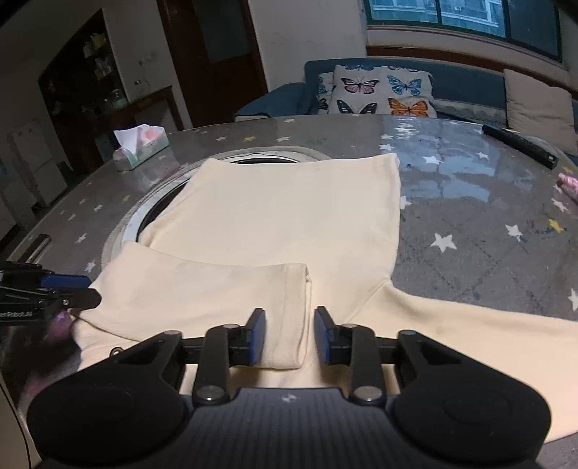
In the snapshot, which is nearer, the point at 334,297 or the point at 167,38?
the point at 334,297

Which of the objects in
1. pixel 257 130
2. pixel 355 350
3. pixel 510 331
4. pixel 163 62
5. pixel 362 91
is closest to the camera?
pixel 355 350

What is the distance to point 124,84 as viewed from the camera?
2068 mm

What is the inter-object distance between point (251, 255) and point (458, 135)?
40.3cm

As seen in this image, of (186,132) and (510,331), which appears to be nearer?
(510,331)

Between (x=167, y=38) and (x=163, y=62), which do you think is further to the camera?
(x=163, y=62)

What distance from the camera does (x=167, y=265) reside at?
22.7cm

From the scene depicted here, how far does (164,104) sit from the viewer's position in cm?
215.5

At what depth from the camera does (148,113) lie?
7.445ft

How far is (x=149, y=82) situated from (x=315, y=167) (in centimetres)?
271.2

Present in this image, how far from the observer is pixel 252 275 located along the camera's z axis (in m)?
0.193

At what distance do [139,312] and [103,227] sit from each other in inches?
9.46

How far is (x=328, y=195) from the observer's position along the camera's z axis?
27.2 centimetres

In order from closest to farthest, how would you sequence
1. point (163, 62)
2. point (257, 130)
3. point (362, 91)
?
point (257, 130), point (362, 91), point (163, 62)

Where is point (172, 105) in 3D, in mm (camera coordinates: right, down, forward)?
(-1136, -1398, 2144)

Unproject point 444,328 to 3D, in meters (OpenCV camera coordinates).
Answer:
(0.090, 0.046, 0.133)

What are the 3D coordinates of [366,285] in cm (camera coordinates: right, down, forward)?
(5.1, 2.4, 17.4)

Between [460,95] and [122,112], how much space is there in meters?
2.456

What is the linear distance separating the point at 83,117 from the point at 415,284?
4.319 metres

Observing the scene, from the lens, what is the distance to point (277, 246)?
23.1cm

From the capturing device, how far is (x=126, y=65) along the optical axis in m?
1.900

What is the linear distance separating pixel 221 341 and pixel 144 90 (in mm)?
2983

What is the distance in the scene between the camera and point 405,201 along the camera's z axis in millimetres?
252
